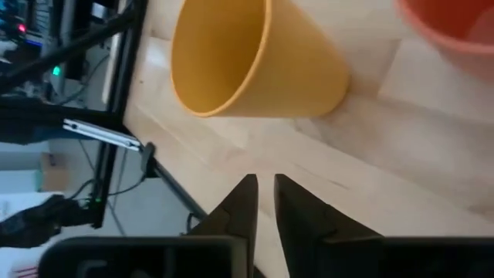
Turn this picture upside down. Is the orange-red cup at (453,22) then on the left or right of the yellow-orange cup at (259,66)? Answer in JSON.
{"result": "left"}
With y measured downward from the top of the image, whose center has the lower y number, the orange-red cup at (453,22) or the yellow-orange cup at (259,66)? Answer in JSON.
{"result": "the orange-red cup"}
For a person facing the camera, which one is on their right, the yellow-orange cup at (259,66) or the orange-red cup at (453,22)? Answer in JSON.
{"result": "the yellow-orange cup"}
